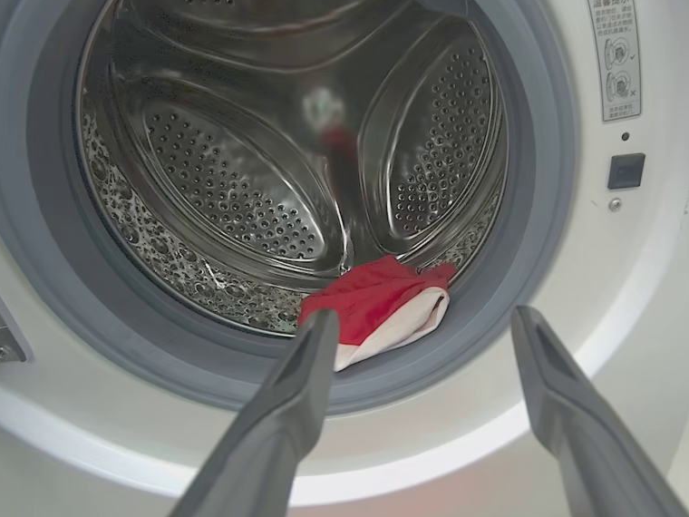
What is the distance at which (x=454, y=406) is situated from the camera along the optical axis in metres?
0.324

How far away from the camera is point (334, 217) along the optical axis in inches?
24.43

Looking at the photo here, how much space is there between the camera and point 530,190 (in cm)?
25.0

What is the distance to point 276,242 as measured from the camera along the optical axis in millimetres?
631

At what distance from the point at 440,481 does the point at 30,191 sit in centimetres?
32.9

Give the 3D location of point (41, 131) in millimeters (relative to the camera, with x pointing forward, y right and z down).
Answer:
(256, -157, -66)

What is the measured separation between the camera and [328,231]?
0.622 m

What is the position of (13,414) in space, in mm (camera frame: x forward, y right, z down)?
(298, -204, 97)

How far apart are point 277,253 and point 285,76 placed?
0.755ft

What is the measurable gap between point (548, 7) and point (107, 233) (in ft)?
0.979

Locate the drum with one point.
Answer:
(253,185)

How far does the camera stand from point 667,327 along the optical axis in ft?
0.888

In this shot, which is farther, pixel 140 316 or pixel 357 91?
pixel 357 91

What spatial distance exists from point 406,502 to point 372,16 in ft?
1.590

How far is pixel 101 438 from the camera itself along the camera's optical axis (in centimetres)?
32.4

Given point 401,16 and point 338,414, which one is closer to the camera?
point 338,414

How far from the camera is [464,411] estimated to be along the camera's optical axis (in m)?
0.325
